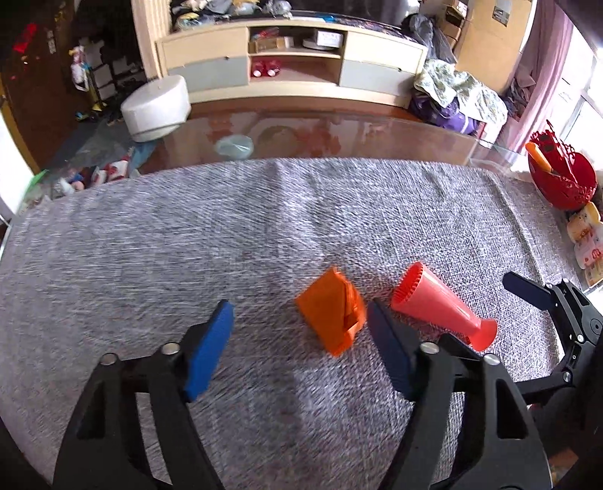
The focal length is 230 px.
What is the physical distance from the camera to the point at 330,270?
0.425 feet

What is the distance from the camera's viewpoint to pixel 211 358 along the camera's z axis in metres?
0.08

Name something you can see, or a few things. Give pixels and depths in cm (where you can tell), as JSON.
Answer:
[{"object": "grey woven cloth", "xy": [264, 234], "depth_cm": 17.7}, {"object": "folded orange paper", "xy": [332, 317], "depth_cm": 12.6}, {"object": "glass table", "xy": [377, 136]}, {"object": "red basket", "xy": [562, 181]}]

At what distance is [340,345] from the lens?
4.89 inches

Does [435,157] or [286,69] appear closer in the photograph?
[435,157]

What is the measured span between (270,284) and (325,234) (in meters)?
0.06

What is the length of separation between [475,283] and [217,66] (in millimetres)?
1348

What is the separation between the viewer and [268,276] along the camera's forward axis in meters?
0.16

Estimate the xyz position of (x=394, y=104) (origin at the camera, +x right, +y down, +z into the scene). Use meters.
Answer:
(0.572, -0.858, 1.175)

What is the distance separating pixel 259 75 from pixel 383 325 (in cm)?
140.8

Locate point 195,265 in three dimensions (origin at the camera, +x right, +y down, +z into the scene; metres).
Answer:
(-0.079, 0.016, 0.160)

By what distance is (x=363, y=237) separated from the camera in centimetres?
18.3

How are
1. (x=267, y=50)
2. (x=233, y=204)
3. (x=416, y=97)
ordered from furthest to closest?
1. (x=416, y=97)
2. (x=267, y=50)
3. (x=233, y=204)

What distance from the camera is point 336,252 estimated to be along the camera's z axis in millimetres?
174

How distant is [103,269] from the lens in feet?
0.48

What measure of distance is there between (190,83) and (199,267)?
50.81 inches

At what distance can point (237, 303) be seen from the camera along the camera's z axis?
149 millimetres

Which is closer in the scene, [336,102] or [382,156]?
[382,156]
